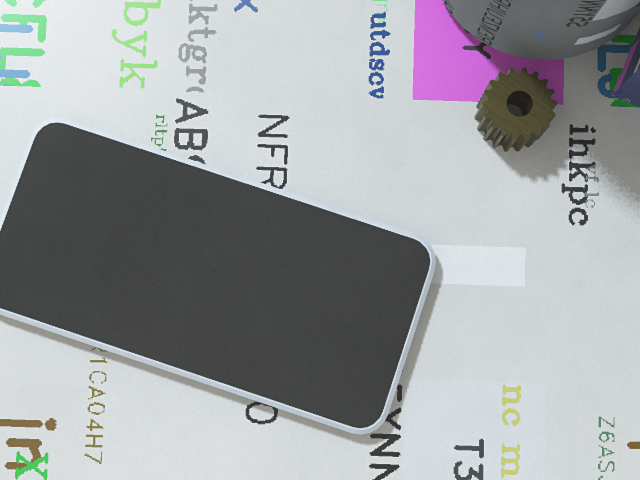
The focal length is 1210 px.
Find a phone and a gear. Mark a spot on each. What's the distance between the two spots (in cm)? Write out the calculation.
Phone: pixel (211, 275), depth ≈ 39.9 cm
Gear: pixel (525, 100), depth ≈ 40.2 cm
Offset in the image plane ≈ 12.0 cm
Depth offset = 40.2 − 39.9 = 0.3 cm
Straight-line distance = √(offset in the image plane² + depth offset²) = √(12.0² + 0.3²) = 12.0 cm
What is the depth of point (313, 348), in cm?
39.6
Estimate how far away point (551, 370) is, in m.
0.404
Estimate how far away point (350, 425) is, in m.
0.393
